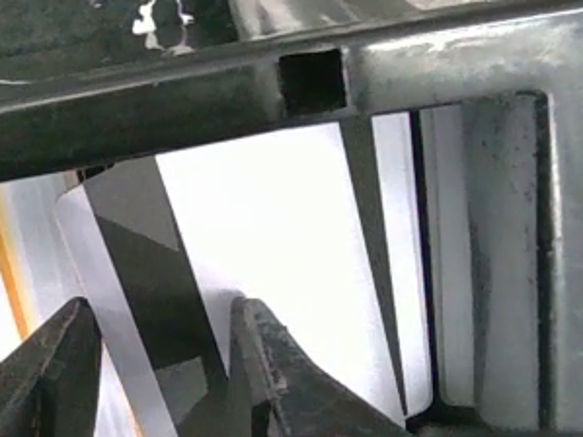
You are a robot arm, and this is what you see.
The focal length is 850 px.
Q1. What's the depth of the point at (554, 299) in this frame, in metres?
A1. 0.114 m

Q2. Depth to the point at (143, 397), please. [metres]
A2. 0.161 m

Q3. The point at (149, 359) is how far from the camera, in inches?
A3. 6.2 in

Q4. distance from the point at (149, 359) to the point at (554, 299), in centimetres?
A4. 7.6 cm

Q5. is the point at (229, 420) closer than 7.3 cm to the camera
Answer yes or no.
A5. No

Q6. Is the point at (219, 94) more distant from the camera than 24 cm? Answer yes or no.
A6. No

